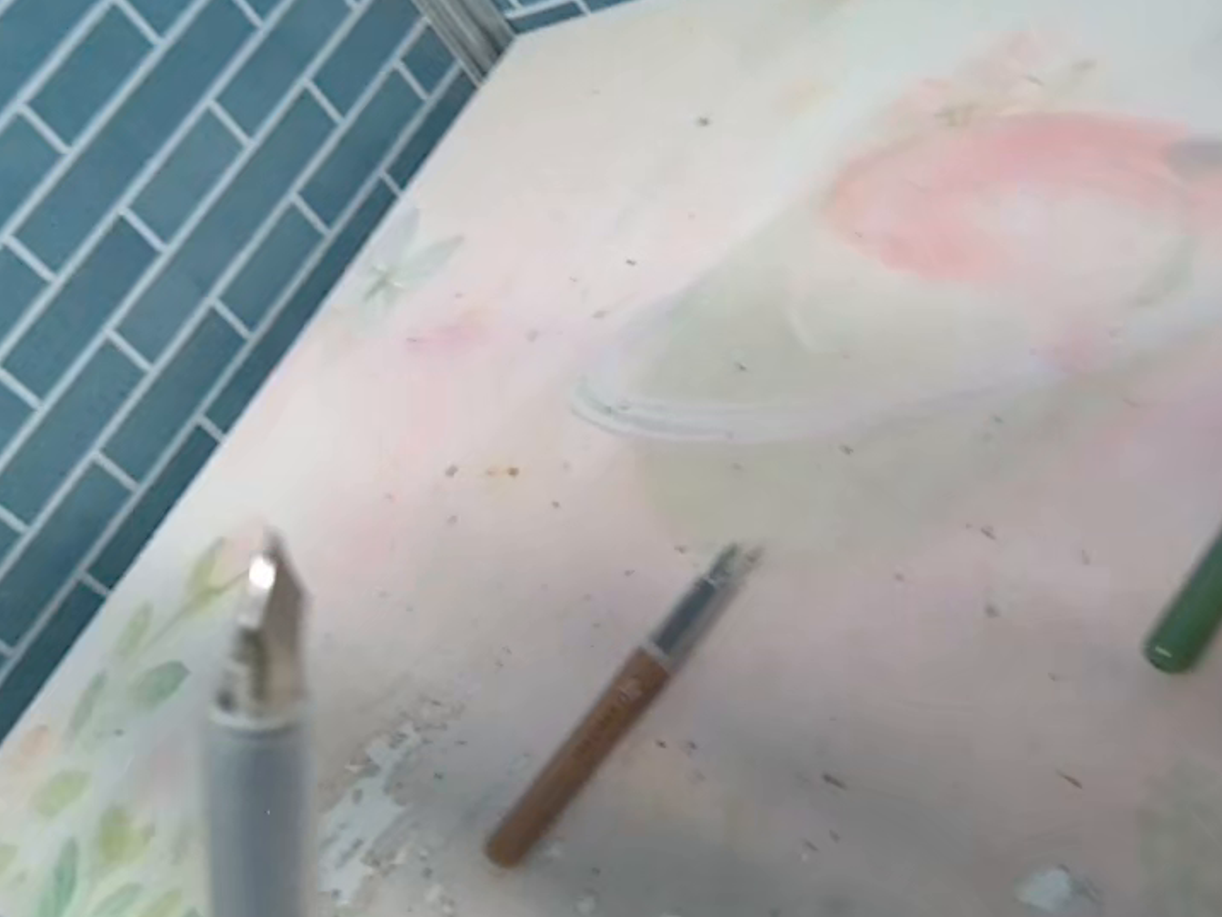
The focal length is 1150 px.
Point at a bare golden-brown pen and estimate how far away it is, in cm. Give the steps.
Position in the image: (637, 687)
Endpoints: (495, 863), (745, 547)
Span in the image = sqrt((745 - 495)^2 + (863 - 547)^2) = 403 px
Real span: about 12.7 cm
Depth = focal length * real span / span in the image = 1150 * 12.7 / 403 = 36.2 cm
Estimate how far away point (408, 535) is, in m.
0.529
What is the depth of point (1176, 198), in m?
0.359
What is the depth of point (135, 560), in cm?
71.8
